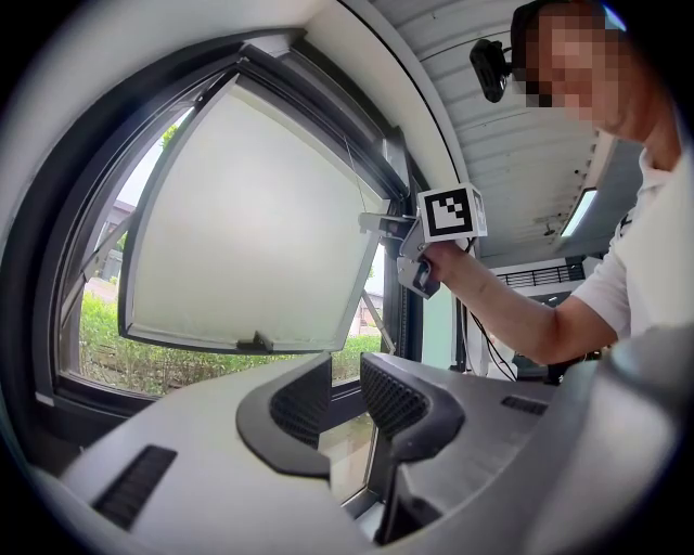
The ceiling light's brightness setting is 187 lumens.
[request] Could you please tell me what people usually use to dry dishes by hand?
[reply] A dish towel.
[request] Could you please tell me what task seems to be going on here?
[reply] Someone seems to be using a hand-held gripper to open or close a window.
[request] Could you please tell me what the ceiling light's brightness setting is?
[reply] The ceiling light's brightness setting is 187 lumens.
[request] does the spot at (249, 228) sit further than 25 inches away from the lens
[reply] No
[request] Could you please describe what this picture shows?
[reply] A fisheye view shows a person in a white top with a blurred face holding a gripper device with a patterned cube beside a tilted, frosted window panel in a dark frame, with green bushes outside and gripper jaws in the foreground.
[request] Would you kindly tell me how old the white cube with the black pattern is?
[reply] I'm sorry, but the cube's age can't be told from the photo.
[request] Which is closer to the camera if you compare the spot at (228, 324) and the spot at (413, 343)? Tell me briefly.
[reply] Closer: the spot at (228, 324)
